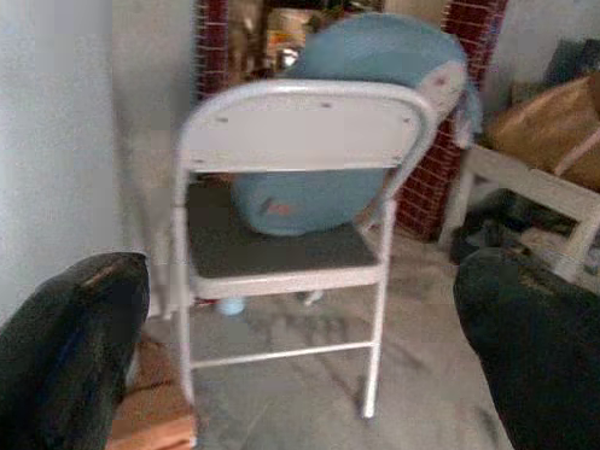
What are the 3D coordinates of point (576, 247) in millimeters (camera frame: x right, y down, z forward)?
(773, 65, 1424)

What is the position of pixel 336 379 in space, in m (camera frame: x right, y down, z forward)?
(0.085, 0.367, 1.159)

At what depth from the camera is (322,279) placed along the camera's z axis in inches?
35.37

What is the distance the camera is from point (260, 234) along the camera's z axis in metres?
0.95

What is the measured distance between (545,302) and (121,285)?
2.71 inches

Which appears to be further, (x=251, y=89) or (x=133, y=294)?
(x=251, y=89)

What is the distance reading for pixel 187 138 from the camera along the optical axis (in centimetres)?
69.7

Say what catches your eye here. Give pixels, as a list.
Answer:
- pale blue tub (376, 51)

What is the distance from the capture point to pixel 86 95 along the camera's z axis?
56.9 centimetres

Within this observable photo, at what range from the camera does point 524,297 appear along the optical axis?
0.265ft

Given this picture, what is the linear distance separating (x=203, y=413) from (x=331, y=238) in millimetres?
466

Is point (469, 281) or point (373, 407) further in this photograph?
point (373, 407)

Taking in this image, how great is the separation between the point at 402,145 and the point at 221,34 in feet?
1.56

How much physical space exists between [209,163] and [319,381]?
0.64 m

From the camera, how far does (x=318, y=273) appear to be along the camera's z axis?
89.1 centimetres

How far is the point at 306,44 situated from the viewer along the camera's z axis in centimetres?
72.7

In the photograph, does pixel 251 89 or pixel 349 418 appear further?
pixel 349 418

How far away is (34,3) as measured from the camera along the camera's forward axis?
0.49 m
